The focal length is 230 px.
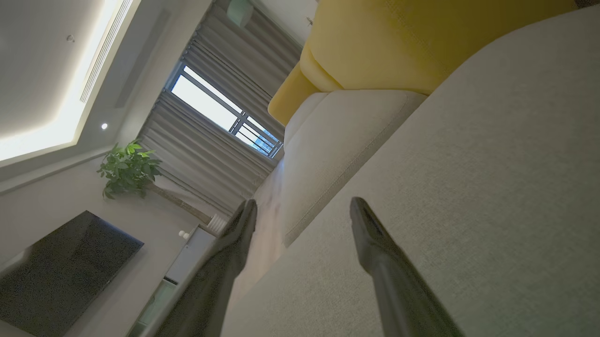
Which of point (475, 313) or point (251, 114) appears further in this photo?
point (251, 114)

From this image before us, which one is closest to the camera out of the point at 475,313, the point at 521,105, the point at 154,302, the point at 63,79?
the point at 475,313

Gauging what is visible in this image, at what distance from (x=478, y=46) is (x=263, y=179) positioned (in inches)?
143.85

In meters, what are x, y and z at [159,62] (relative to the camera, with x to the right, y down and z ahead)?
(-2.003, -1.774, 3.216)

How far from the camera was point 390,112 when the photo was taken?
0.56m

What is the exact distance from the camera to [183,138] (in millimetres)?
3693

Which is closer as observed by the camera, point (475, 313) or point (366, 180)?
point (475, 313)

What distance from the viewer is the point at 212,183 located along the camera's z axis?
13.003ft

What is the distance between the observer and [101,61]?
250.9 centimetres

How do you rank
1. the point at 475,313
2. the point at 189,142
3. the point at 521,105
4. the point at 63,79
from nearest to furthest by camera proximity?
the point at 475,313
the point at 521,105
the point at 63,79
the point at 189,142

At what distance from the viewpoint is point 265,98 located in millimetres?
3486

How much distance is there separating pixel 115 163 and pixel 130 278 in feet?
4.98

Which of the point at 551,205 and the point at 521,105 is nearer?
the point at 551,205

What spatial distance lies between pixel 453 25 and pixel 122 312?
2931 millimetres

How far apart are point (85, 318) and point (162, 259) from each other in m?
0.94

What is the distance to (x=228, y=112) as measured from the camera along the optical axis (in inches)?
145.16

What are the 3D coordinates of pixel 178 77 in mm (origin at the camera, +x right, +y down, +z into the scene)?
(-1854, -1666, 3471)

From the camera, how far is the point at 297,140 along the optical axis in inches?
49.64

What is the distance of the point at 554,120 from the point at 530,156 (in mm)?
39

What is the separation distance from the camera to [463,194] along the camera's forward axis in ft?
0.69

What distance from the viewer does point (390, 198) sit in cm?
29.1

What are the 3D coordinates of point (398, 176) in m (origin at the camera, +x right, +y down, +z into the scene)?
(0.132, -0.015, 0.310)

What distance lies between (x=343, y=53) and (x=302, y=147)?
1.305 ft
